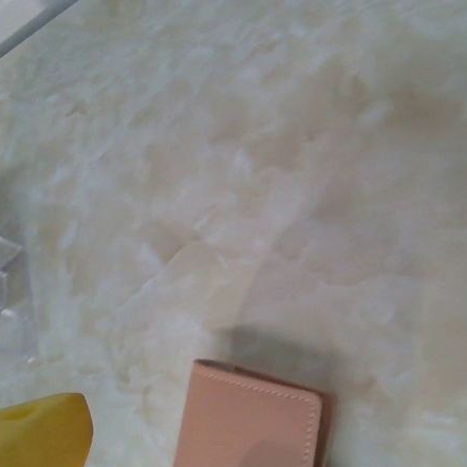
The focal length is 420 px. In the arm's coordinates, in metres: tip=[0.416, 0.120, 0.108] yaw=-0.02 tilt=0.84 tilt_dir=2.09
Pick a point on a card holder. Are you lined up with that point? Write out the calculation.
Card holder: at (256, 428)
Where the gripper would land if lowered vertically: (407, 388)
Gap right in the image: about -0.060 m
Gap up in the image: about -0.016 m
Image right, in the arm's axes = (cos(yaw), sin(yaw)) = (cos(-0.02), sin(-0.02)) = (1.000, -0.020)
Image up, in the arm's axes = (-sin(yaw), cos(yaw)) = (0.020, 1.000)
Move = gap right * image right + gap up * image up = -0.060 * (1.000, -0.020) + (-0.016) * (0.020, 1.000) = (-0.060, -0.015) m
New position = tip + move = (0.416, 0.120) + (-0.060, -0.015) = (0.356, 0.105) m
Length of the move = sqrt((-0.060)^2 + (-0.015)^2) = 0.062 m
Lined up (within 0.02 m)? 0.062 >= 0.02, so no
